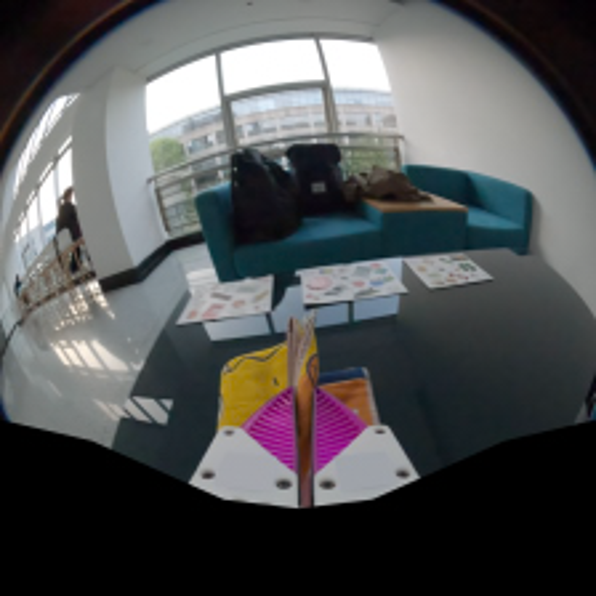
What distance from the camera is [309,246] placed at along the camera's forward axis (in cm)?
86.1

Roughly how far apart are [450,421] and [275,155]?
2.897 metres

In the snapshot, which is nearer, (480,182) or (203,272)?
(480,182)

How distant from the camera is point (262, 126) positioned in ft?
7.341

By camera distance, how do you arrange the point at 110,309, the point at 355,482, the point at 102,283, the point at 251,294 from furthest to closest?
the point at 102,283
the point at 110,309
the point at 251,294
the point at 355,482

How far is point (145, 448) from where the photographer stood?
0.208 m

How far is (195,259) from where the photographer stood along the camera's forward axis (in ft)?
7.350

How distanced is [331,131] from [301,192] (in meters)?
1.837

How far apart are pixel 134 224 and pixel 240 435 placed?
9.164 ft

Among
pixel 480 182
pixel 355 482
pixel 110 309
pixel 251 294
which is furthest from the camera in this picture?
pixel 110 309

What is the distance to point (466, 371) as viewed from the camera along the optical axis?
0.818 ft

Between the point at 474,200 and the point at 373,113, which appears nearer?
the point at 474,200

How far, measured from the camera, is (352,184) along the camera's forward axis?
1.027 metres

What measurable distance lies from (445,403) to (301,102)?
3.122m

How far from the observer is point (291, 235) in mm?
930

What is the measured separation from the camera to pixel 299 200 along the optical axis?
1111mm

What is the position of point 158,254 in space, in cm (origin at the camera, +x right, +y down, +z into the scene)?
(-170.3, -52.4, 242.6)

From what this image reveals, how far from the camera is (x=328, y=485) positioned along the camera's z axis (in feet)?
0.215

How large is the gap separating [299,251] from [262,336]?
0.542 meters

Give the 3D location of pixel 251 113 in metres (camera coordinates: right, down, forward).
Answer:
(-0.578, -2.257, 2.129)

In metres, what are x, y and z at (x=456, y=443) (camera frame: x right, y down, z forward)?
(0.177, 0.164, 0.172)

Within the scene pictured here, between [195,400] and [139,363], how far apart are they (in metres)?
1.055
